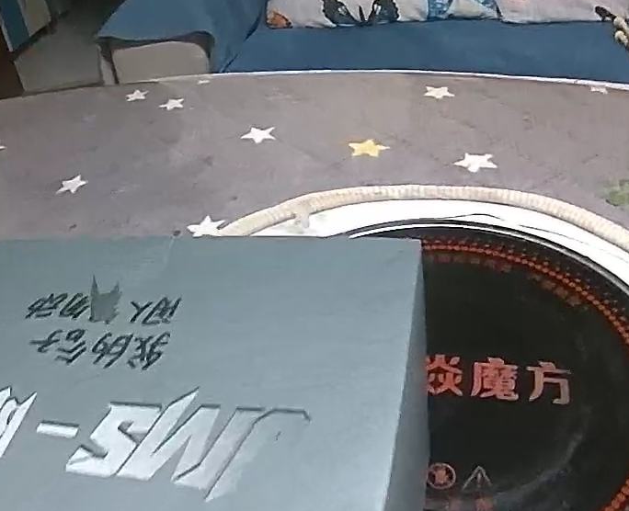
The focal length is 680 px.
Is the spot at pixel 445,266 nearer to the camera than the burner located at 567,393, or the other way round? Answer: I'd say the burner located at 567,393.
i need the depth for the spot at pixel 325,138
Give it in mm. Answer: About 486 mm from the camera.
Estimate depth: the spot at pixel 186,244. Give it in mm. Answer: Roughly 267 mm.
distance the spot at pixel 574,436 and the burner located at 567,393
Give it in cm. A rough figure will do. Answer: They're about 2 cm apart.
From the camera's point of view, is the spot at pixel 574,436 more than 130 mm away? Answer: yes
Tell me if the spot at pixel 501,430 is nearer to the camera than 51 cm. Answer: yes
